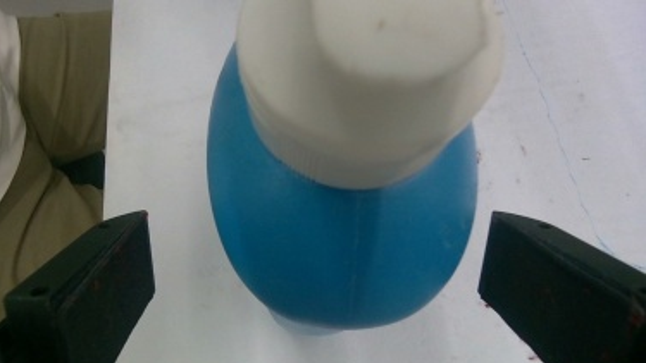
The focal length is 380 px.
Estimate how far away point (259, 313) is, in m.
0.218
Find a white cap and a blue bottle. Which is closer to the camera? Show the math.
White cap: at (371, 73), depth ≈ 3.4 cm
Blue bottle: at (345, 252), depth ≈ 6.1 cm
Depths: 3.4 < 6.1
Closer to the camera: white cap
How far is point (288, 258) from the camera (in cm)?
6.2
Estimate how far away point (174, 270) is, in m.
0.228
